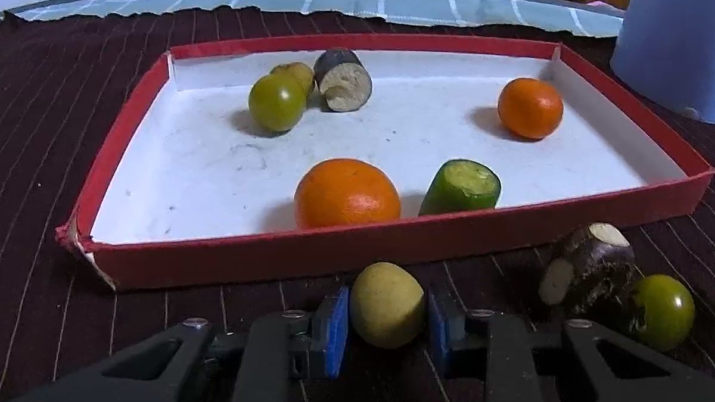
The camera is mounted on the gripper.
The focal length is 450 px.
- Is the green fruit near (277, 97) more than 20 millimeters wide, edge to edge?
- Yes
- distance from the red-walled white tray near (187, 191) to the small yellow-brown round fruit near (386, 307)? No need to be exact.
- Estimated: 127 millimeters.
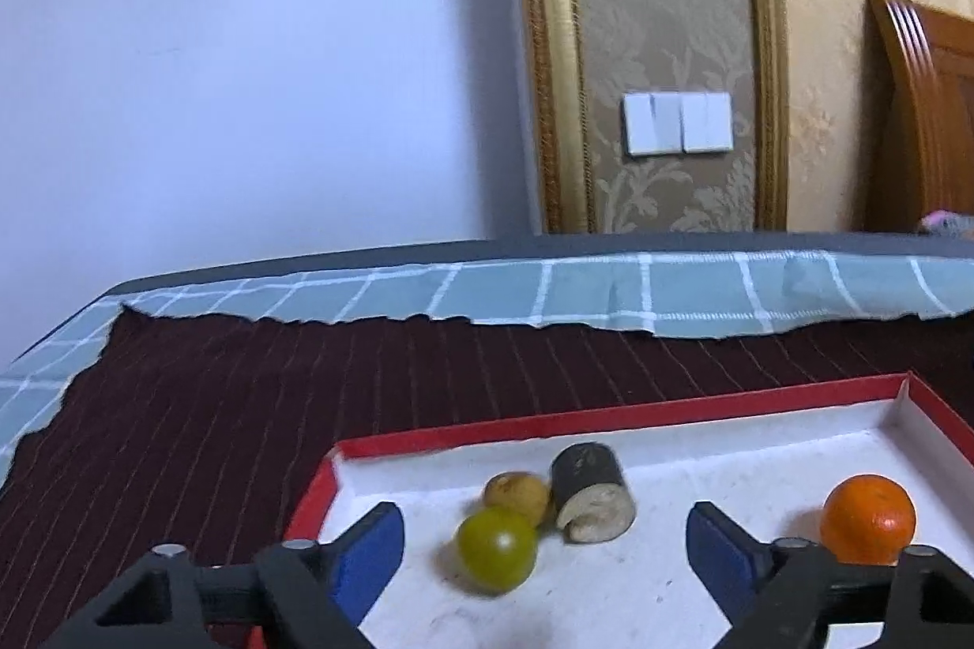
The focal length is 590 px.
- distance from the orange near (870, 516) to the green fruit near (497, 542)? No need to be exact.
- Estimated: 148 millimeters.
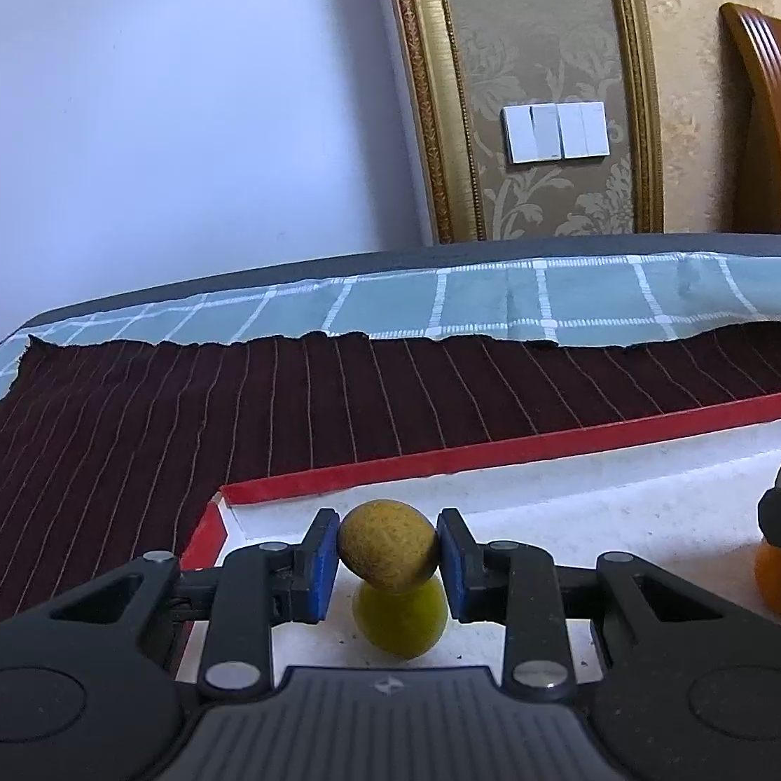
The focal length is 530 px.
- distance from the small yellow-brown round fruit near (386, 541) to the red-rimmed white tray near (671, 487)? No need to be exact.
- Estimated: 153 millimeters.
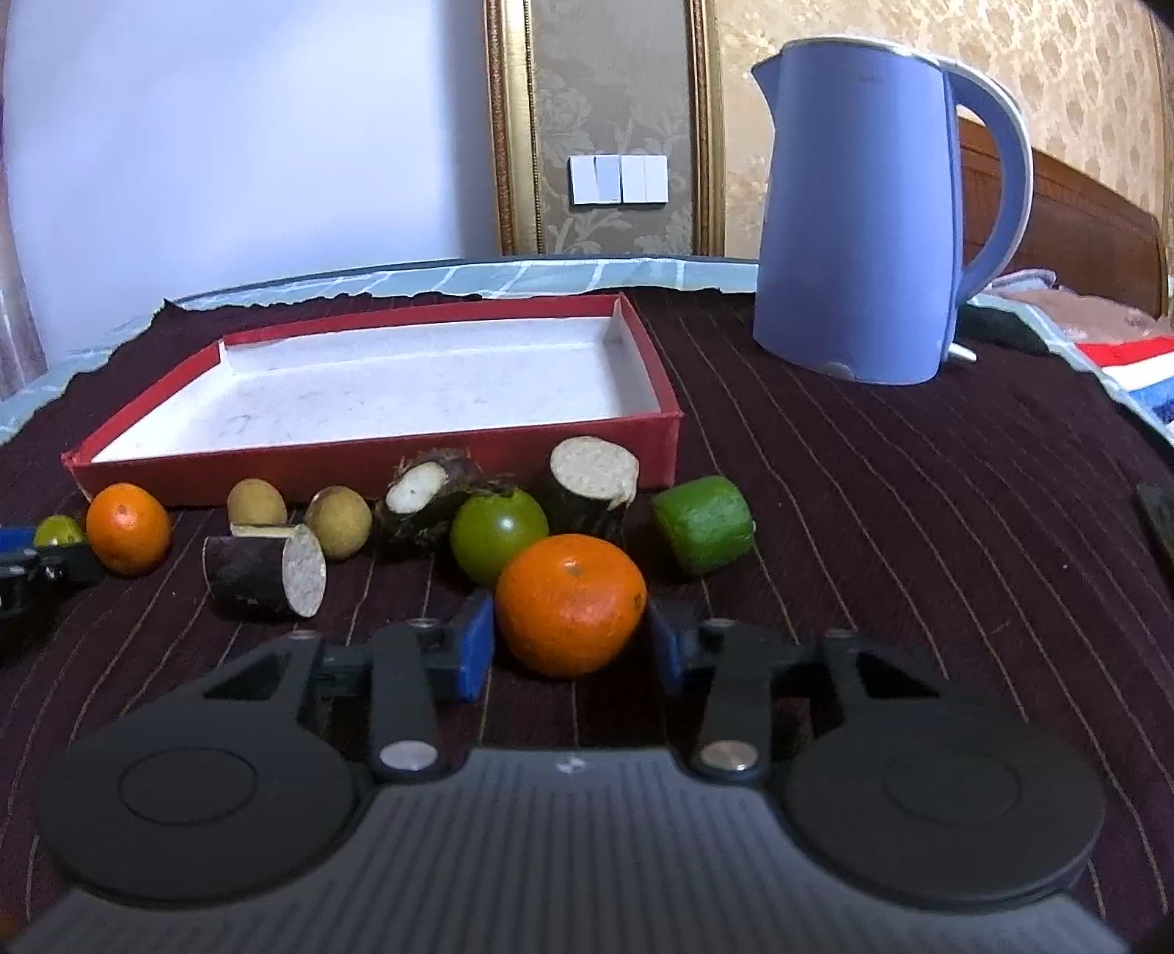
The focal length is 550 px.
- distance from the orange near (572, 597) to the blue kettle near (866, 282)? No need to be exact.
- Estimated: 276 millimeters.
